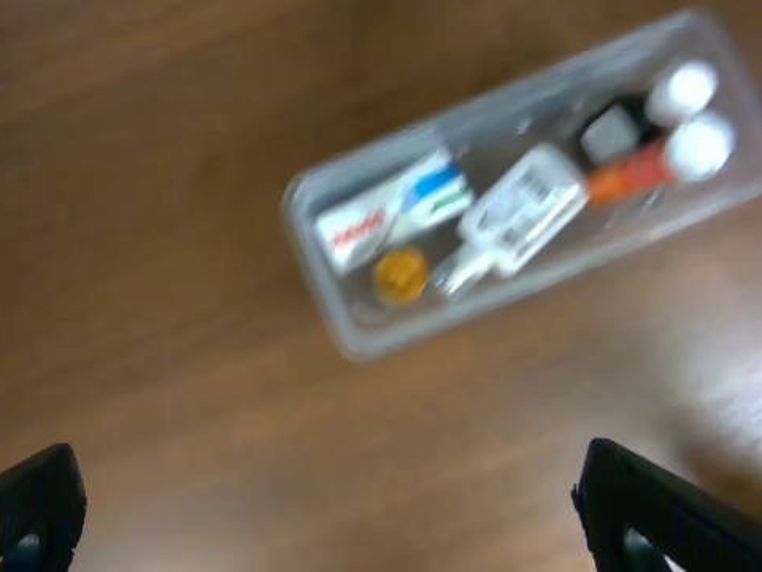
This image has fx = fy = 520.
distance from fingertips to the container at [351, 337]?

0.352 m

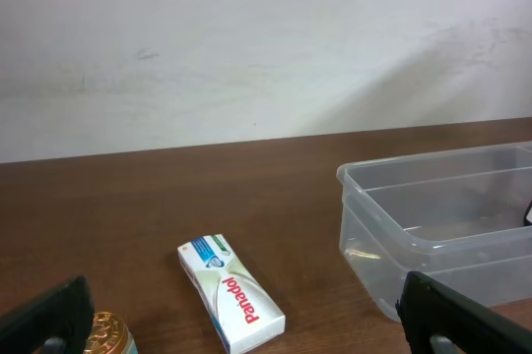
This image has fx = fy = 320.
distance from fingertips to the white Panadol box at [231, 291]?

0.192 m

